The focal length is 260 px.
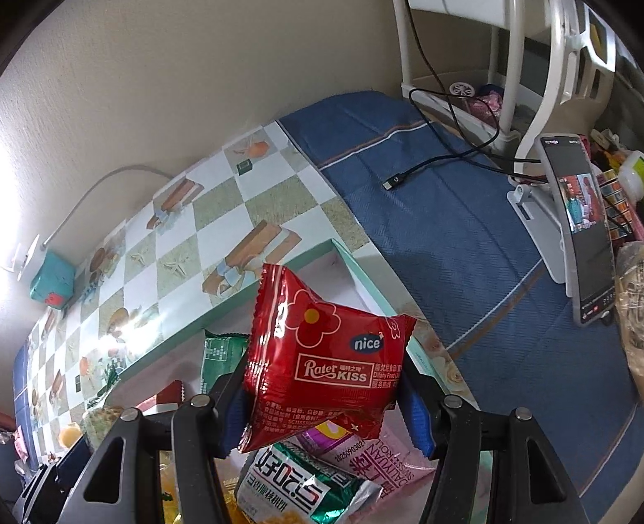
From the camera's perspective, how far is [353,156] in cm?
27.8

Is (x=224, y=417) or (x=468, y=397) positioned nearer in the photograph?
(x=224, y=417)

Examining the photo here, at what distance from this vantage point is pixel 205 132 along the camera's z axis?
0.329 meters

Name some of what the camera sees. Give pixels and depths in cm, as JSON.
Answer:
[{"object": "puffy red Rater Kiss packet", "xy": [322, 361], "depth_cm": 8.0}, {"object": "pink packet", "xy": [380, 461], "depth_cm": 10.3}, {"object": "green-and-white bag", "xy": [301, 498], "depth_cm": 8.2}]

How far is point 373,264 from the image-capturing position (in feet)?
0.671

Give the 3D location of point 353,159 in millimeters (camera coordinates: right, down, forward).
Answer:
(36, -116, 274)

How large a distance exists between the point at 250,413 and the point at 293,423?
0.017 meters

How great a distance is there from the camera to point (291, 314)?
82 mm

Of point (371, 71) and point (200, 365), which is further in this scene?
point (371, 71)

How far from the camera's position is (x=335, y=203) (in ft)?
0.796

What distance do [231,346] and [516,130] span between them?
0.422 meters

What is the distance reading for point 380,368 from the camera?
86 mm

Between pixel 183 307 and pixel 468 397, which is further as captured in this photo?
pixel 183 307

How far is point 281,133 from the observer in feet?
1.052

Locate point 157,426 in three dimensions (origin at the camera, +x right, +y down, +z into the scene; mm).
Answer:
(-55, 53, 59)

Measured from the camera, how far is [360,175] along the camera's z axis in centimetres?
25.9

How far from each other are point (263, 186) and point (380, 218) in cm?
14.0

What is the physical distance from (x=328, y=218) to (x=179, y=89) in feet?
0.962
